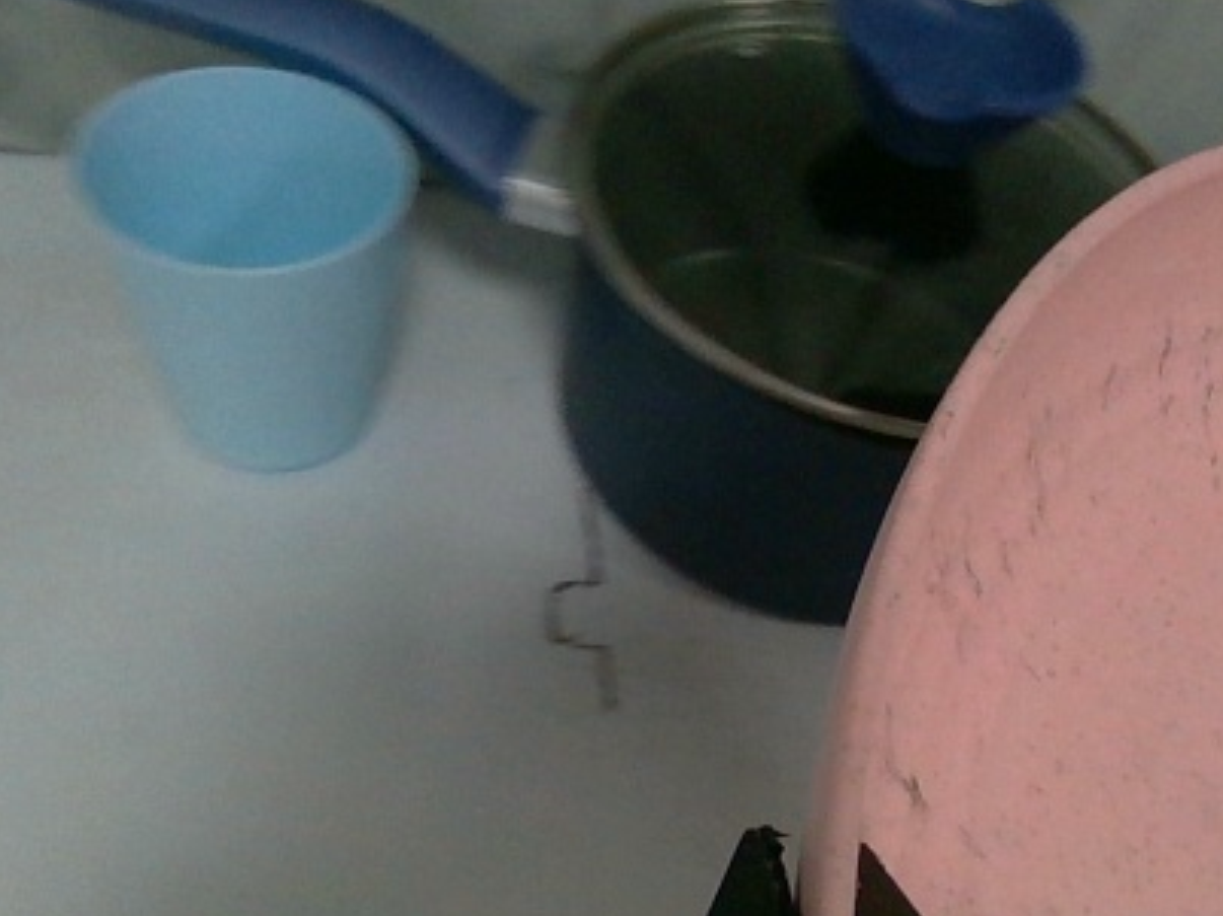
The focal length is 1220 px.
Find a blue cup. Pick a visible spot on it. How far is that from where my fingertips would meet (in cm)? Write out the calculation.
Where the fingertips would meet: at (771, 843), depth ≈ 10.2 cm
Blue cup: at (250, 190), depth ≈ 31.8 cm
Ahead = object depth - fingertip depth = 31.8 - 10.2 = 21.6 cm
Right of the fingertips ≈ -11.8 cm
Down from the fingertips ≈ -12.6 cm
Straight-line distance = √(ahead² + right² + down²) = √(21.6² + (-11.8)² + (-12.6)²) = 27.7 cm
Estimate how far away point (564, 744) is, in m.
0.308
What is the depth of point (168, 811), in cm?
28.1
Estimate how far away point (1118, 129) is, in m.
0.345
